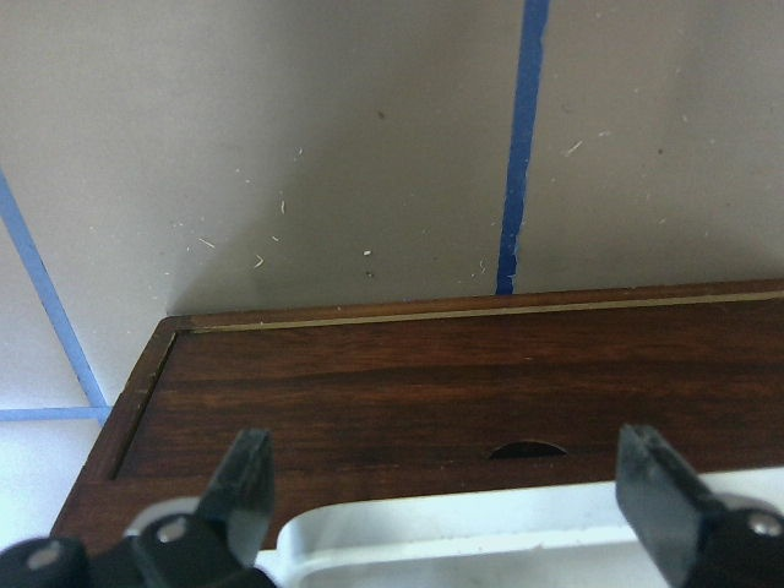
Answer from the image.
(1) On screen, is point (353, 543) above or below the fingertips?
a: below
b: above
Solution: a
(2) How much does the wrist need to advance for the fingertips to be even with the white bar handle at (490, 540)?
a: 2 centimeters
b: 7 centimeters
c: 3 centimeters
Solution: c
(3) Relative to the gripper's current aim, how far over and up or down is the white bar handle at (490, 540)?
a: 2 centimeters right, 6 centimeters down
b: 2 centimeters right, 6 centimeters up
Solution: a
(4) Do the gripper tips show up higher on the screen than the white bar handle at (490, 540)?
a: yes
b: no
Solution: a
